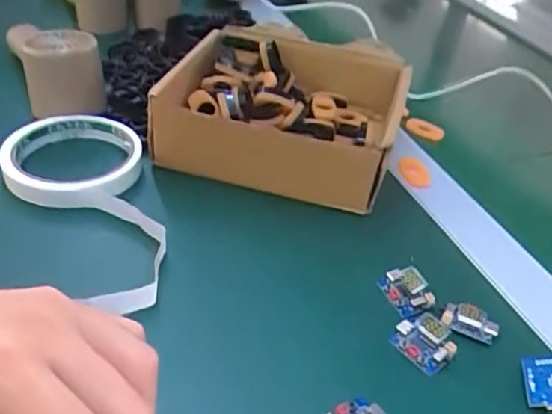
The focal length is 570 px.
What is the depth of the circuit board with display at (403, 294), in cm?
33.0
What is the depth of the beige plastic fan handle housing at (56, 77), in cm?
44.8
